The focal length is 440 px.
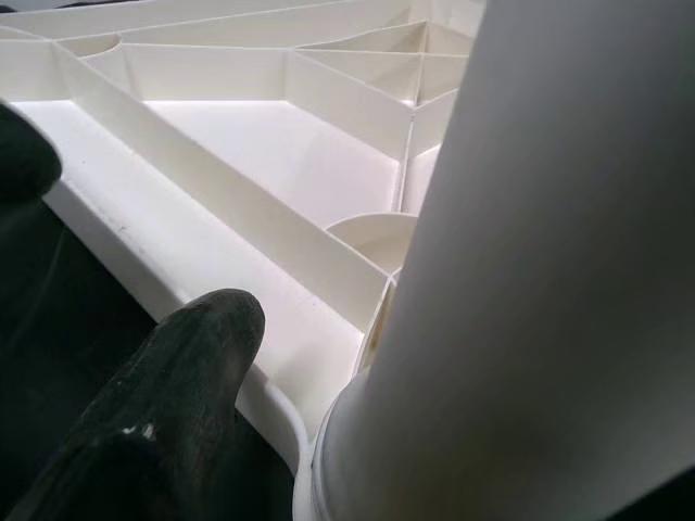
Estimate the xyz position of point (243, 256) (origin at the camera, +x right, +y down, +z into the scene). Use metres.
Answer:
(-0.039, 0.001, 0.167)

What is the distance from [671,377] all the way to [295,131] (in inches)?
7.45

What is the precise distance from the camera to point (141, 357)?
6.6 cm

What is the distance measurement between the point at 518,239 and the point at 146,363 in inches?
2.23

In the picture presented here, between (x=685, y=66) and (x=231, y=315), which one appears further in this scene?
(x=231, y=315)

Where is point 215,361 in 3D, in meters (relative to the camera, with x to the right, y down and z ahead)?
(-0.021, 0.017, 0.070)

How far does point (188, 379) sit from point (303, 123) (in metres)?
0.185

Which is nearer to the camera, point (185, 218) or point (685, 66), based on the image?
point (685, 66)

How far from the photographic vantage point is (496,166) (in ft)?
0.200

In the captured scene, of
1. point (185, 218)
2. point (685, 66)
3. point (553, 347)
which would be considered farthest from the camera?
point (185, 218)

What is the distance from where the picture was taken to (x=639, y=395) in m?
0.069

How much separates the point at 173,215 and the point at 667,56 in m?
0.158

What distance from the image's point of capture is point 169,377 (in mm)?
64

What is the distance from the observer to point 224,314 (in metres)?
0.082

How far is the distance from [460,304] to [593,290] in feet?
0.060

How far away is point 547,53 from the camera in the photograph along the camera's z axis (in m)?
0.056

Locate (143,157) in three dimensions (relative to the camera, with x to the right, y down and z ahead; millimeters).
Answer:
(-86, -41, 185)

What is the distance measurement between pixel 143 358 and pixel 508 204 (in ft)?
0.190

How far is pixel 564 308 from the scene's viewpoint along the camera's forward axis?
64mm

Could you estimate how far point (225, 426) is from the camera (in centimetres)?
6.6

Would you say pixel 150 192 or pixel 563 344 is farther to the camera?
pixel 150 192

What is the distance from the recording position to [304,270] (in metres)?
0.154

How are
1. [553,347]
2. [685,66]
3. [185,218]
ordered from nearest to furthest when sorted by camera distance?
1. [685,66]
2. [553,347]
3. [185,218]
